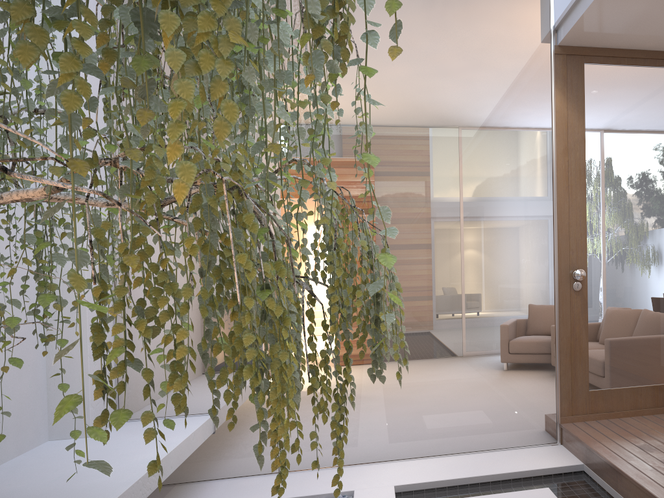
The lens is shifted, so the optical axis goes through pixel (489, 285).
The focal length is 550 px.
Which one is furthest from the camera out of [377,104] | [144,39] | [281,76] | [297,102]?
[297,102]

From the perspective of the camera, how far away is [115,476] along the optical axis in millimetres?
2161

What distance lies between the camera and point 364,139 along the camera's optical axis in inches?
130

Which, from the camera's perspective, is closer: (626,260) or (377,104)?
(377,104)

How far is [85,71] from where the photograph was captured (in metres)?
0.62

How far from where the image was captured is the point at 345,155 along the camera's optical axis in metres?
3.27

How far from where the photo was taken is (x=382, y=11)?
10.8 ft

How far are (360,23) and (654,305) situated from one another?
2.62m

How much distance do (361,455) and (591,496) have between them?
4.56 feet

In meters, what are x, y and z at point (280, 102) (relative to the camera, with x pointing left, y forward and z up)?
(0.58, 1.51, 0.51)

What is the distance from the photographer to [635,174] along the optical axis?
12.0 feet

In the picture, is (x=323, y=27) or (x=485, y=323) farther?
(x=485, y=323)

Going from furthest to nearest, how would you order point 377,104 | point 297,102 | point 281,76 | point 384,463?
point 384,463
point 297,102
point 377,104
point 281,76

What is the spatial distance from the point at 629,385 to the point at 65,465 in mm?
3084

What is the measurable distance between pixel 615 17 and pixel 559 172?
3.07 feet

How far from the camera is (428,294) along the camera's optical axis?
3389 mm

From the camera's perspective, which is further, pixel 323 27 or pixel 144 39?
pixel 323 27

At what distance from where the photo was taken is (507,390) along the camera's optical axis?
3505 mm

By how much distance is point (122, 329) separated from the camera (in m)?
0.82

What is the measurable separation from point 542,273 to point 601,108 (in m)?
1.16

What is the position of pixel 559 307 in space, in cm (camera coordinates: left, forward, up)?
(-48, 356, -14)

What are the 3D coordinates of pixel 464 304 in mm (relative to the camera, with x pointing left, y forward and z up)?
(130, 3439, -117)

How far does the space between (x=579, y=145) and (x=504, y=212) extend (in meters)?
0.67
